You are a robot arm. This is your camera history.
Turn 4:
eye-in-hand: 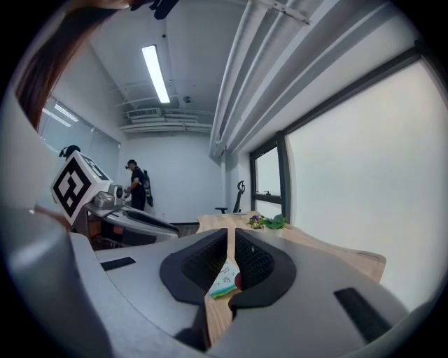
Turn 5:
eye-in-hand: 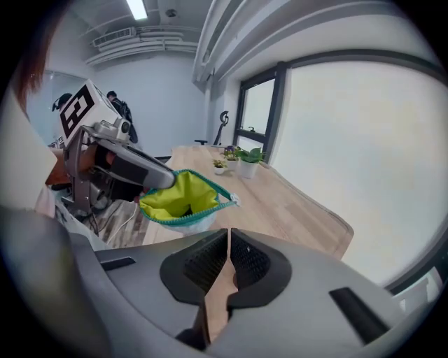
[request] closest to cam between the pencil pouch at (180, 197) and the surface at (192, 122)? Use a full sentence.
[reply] Comparing how far the pencil pouch at (180, 197) and the surface at (192, 122) are from the camera, the nearer is the pencil pouch at (180, 197).
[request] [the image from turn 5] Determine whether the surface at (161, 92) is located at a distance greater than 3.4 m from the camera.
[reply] nope
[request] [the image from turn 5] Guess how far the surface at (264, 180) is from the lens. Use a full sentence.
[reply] The depth of the surface at (264, 180) is 0.59 m.
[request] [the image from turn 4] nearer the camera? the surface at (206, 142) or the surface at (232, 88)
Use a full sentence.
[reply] Of the surface at (206, 142) and the surface at (232, 88), the lower depth value goes to the surface at (232, 88).
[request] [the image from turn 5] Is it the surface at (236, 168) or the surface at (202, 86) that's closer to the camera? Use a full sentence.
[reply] Between the surface at (236, 168) and the surface at (202, 86), the one closer to the camera is the surface at (236, 168).
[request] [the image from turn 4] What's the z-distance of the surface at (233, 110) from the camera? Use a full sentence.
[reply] Along the camera's viewing axis, the surface at (233, 110) is 1.17 m out.
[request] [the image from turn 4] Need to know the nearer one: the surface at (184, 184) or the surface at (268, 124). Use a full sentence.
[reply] From the camera's viewpoint, the closer of the surface at (184, 184) and the surface at (268, 124) is the surface at (268, 124).
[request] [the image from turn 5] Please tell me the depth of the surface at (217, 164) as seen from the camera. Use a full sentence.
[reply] The camera depth at the surface at (217, 164) is 0.57 m.
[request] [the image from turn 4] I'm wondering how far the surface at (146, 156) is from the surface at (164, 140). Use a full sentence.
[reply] The Euclidean distance from the surface at (164, 140) to the surface at (146, 156) measures 0.73 m.
